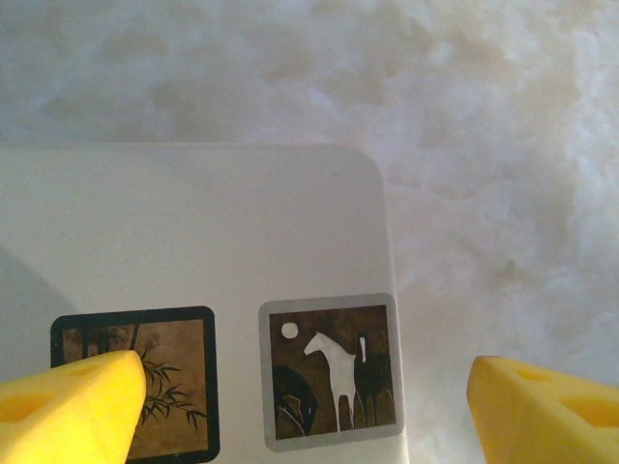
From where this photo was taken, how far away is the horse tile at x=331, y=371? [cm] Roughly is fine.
10 cm
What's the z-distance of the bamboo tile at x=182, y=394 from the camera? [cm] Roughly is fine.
9 cm
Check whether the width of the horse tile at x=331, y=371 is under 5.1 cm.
yep
